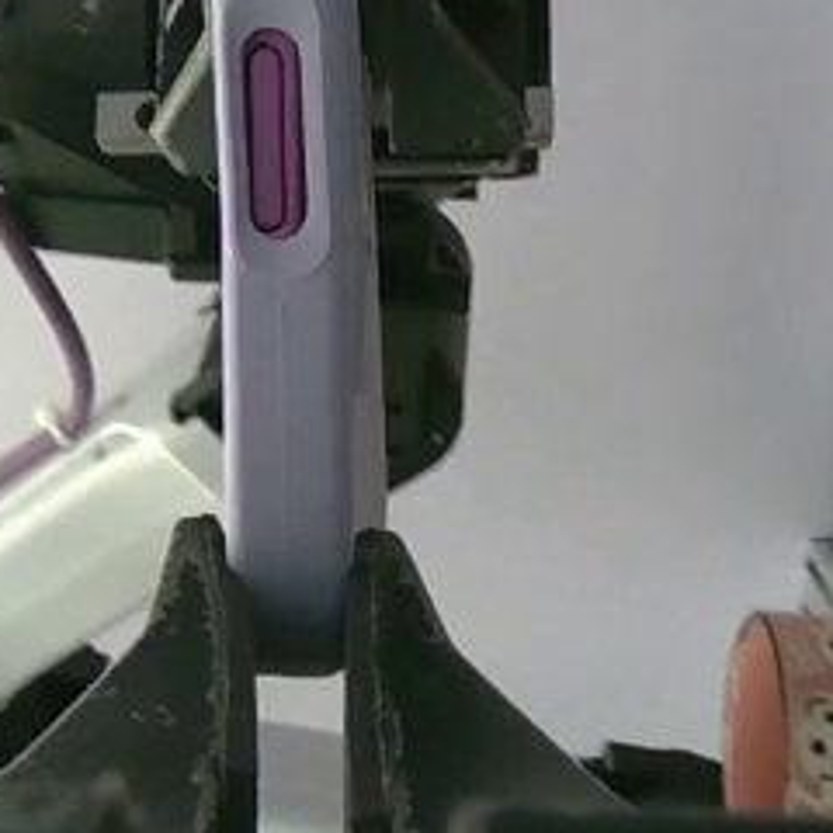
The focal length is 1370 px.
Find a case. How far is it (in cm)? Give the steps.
Pixel: (275, 50)
Edge pixels: (216, 102), (366, 98)
Span in pixels = √((366 − 216)² + (102 − 98)²) = 150 px
Actual span ≈ 1.4 cm
Distance = focal length × actual span / span in pixels = 1370 × 1.4 / 150 = 12.8 cm
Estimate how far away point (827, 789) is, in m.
0.32
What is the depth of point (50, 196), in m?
0.34
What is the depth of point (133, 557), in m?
0.40
